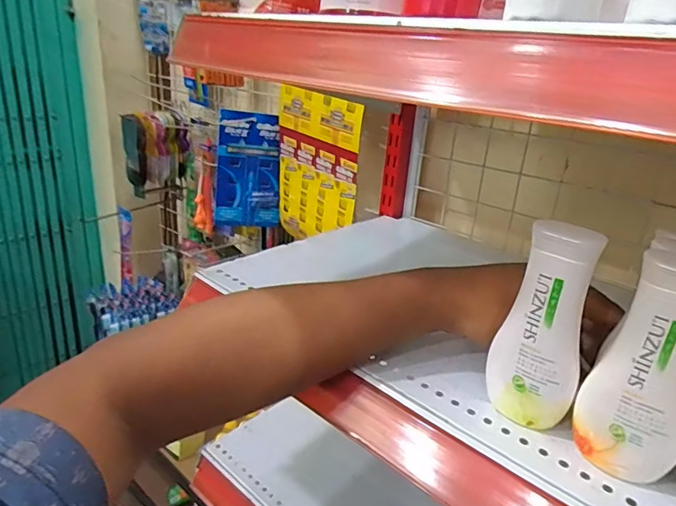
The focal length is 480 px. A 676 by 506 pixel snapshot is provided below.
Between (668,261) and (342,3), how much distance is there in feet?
0.875

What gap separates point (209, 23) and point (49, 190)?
3.740ft

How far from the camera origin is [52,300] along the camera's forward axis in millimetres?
1354

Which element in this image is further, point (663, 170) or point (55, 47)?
point (55, 47)

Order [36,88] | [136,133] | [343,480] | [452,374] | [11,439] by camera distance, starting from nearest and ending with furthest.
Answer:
[11,439], [452,374], [343,480], [136,133], [36,88]

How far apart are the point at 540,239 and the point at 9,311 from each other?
1.440 m

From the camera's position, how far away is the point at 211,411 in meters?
0.330

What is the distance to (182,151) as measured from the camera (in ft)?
3.770

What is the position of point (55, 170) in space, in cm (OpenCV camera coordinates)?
(-75.0, -21.9, 127.8)

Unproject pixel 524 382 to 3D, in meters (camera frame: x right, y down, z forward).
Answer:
(0.122, 0.085, 0.315)

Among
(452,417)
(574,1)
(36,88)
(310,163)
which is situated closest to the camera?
(574,1)

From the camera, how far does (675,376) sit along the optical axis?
0.259 metres

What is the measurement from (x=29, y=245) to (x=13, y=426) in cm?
118.5

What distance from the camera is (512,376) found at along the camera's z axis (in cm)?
32.0

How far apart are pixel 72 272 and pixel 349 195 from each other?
1018 millimetres

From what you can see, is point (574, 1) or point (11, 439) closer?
point (574, 1)

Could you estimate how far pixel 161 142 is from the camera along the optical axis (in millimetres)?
1092

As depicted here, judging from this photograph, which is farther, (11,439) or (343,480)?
(343,480)

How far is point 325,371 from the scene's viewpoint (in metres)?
0.357

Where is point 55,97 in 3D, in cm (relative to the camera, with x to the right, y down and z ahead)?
(-72.5, -40.1, 123.2)

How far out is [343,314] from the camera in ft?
1.116

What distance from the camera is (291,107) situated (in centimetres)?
79.5

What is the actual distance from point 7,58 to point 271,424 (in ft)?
3.708
